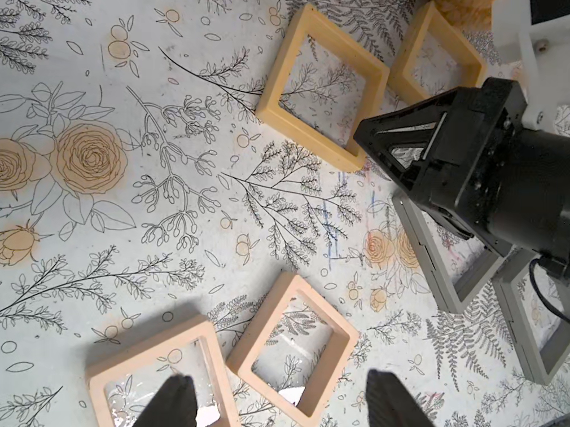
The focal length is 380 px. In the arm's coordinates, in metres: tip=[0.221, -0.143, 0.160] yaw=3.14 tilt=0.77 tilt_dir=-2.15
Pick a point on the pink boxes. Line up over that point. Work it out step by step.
Pink boxes: pixel (148, 349)
Spot straight below the gripper: (154, 300)
Gap right in the picture ≈ -0.005 m
Gap up in the picture ≈ -0.022 m
Picture right, in the arm's axes = (cos(yaw), sin(yaw)) = (cos(3.14), sin(3.14)) = (-1.000, 0.002)
Picture up, in the arm's axes = (-sin(yaw), cos(yaw)) = (-0.002, -1.000)
Move = gap right × picture right + gap up × picture up = -0.005 × (-1.000, 0.002) + (-0.022) × (-0.002, -1.000) = (0.005, 0.022) m
New position = tip + move = (0.221, -0.143) + (0.005, 0.022) = (0.226, -0.121) m
Distance to move = √(0.005² + 0.022²) = 0.023 m
Lined up before moving (within 0.02 m)? 0.023 ≥ 0.02, so no
